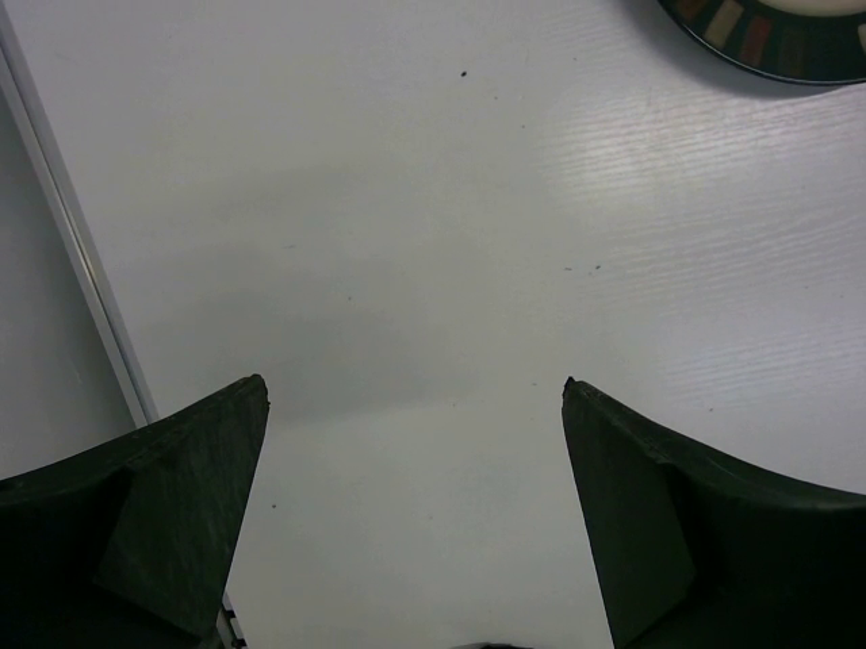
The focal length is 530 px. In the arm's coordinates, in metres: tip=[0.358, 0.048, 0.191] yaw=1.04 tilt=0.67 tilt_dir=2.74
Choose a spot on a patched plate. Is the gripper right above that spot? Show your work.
Patched plate: pixel (771, 33)
Where the gripper would land: (456, 296)
Error right in the image ≈ 0.159 m
Error up in the image ≈ 0.135 m
Image right, in the arm's axes = (cos(yaw), sin(yaw)) = (cos(1.04), sin(1.04)) = (0.506, 0.862)
Image up, in the arm's axes = (-sin(yaw), cos(yaw)) = (-0.862, 0.506)
Move = error right × image right + error up × image up = 0.159 × (0.506, 0.862) + 0.135 × (-0.862, 0.506) = (-0.036, 0.205) m
Target = tip + move = (0.358, 0.048) + (-0.036, 0.205) = (0.322, 0.253) m
Length of the move = √((-0.036)² + 0.205²) = 0.208 m
Lined up (within 0.02 m)? 0.208 ≥ 0.02, so no
